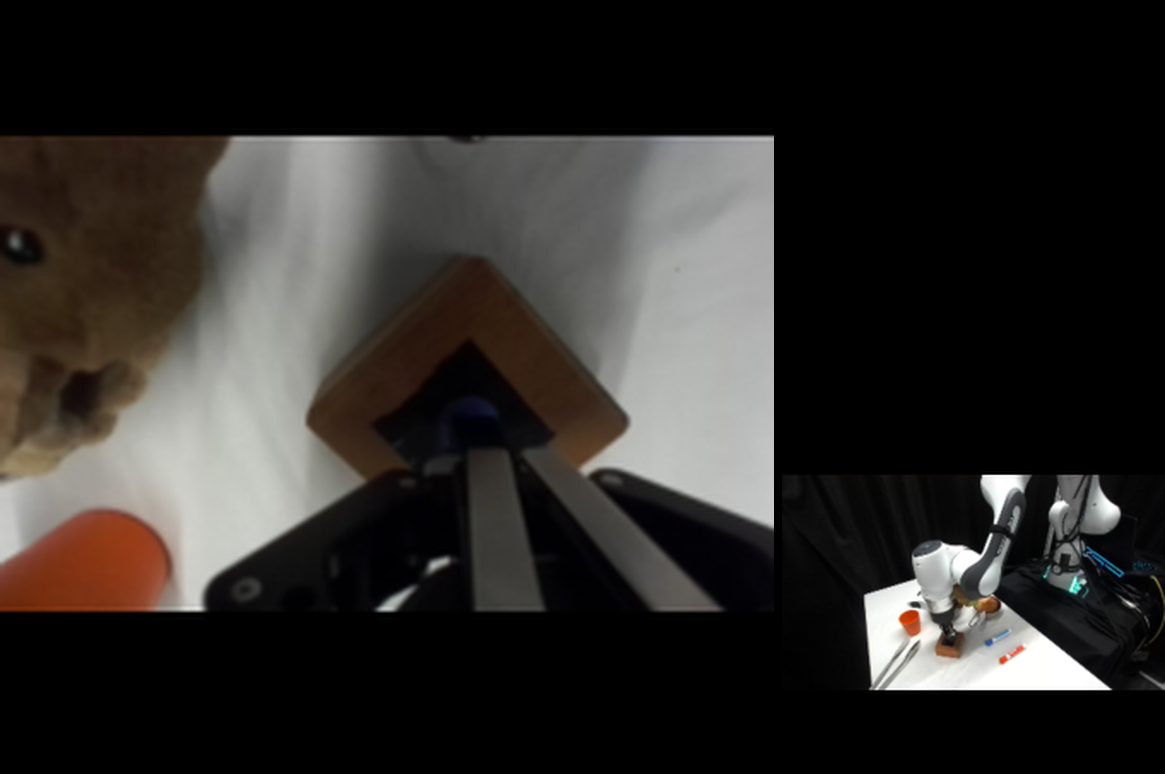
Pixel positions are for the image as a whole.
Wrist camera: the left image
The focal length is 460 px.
Which is further off, the block @ <537, 382> or the brown plush toy @ <58, 300>?
the block

the depth at the point at <69, 164>, in m? Roughly is fine.
0.06 metres

Which of the point at <217, 435> or the point at <523, 387> is the shorter distance from the camera?
the point at <523, 387>

So how far away from us is the point at <160, 534> in this picture, in m? Roughly is fine.
0.23 metres

Along the viewing direction, how far away is the point at <620, 194>, in m? Roughly is fine.
0.18 metres

